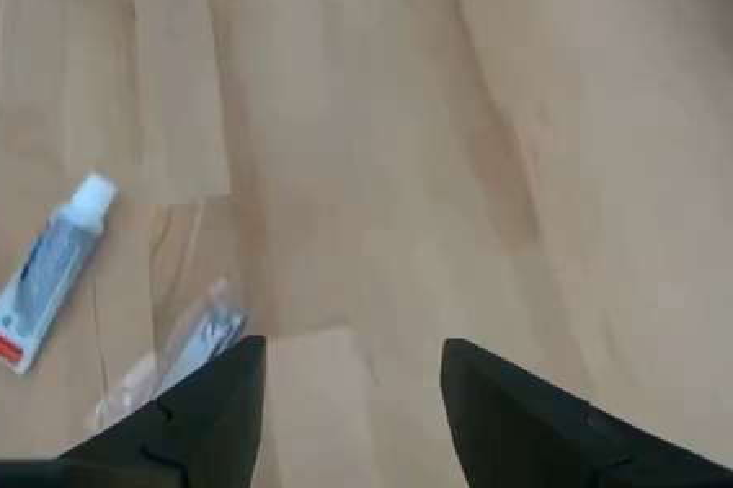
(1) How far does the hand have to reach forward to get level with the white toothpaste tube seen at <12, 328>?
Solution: approx. 13.1 cm
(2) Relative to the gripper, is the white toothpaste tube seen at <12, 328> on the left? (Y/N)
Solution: Y
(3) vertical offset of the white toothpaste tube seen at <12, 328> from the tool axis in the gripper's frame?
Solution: 6.1 cm down
